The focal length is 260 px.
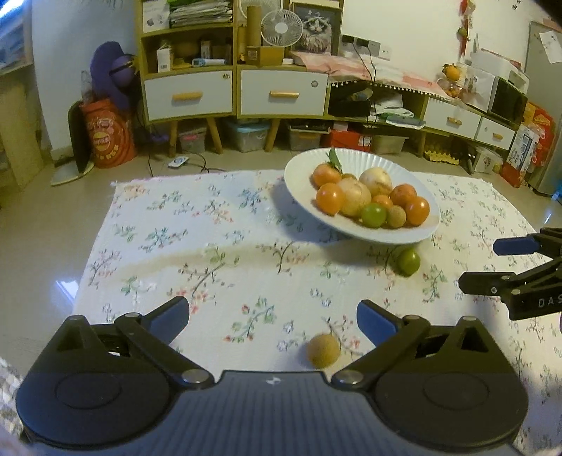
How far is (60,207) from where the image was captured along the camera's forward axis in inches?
33.51

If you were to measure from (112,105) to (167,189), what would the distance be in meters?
0.928

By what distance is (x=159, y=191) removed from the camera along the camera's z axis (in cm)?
34.8

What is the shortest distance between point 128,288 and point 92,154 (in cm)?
122.3

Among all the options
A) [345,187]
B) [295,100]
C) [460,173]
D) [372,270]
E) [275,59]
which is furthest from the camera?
[460,173]

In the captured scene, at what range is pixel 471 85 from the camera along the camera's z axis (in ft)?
3.430

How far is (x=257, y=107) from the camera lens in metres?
0.991

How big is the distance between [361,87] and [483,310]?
105.7cm

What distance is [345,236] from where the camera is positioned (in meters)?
0.299

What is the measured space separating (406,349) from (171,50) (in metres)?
1.184

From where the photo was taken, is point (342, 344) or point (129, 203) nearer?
point (342, 344)

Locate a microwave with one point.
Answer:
(507, 100)

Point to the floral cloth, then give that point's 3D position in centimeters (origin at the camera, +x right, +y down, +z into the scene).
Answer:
(183, 224), at (-10.5, -1.9, 29.5)

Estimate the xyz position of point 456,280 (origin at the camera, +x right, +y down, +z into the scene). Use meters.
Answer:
(0.215, 0.047, 0.249)

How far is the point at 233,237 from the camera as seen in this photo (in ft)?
0.886

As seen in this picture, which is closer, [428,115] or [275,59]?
[275,59]

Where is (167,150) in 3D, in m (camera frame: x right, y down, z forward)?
(-0.496, -0.421, 1.110)

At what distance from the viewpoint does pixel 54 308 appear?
537mm

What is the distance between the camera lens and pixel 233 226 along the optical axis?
0.961 ft
